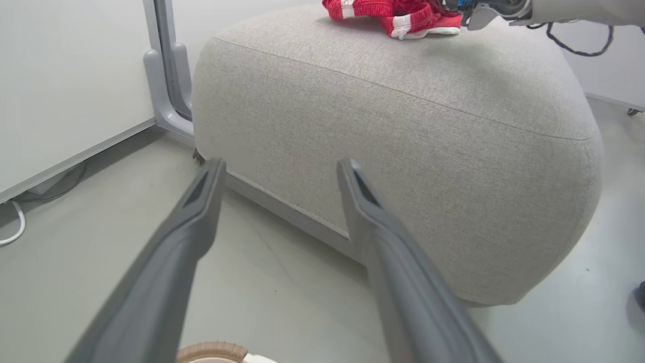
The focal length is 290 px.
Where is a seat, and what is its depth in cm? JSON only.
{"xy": [387, 119], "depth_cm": 32.3}
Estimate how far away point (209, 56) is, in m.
0.459
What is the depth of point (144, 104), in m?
0.694
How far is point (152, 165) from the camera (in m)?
0.702
